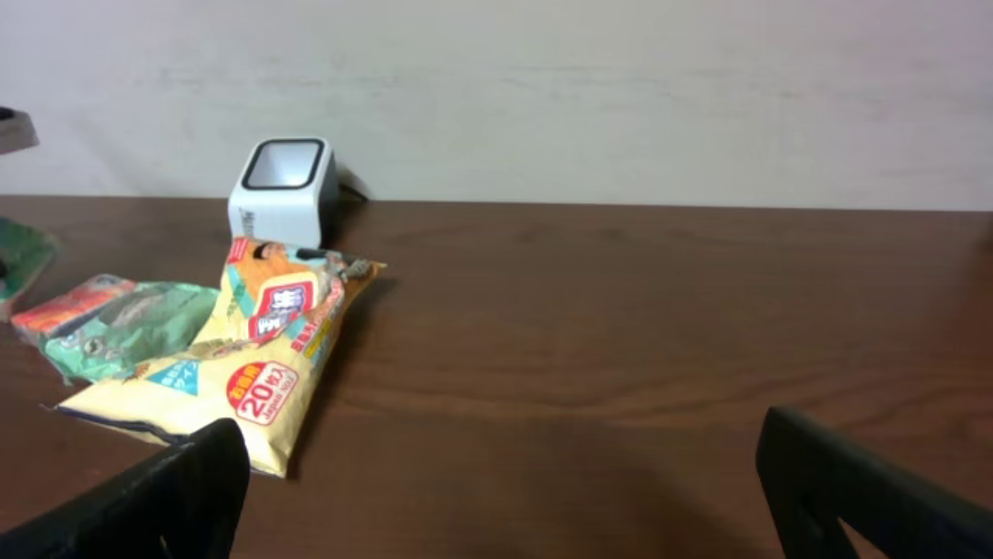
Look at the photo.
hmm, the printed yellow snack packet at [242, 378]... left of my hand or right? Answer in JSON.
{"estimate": "left"}
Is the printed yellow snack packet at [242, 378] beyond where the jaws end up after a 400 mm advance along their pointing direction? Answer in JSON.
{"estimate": false}
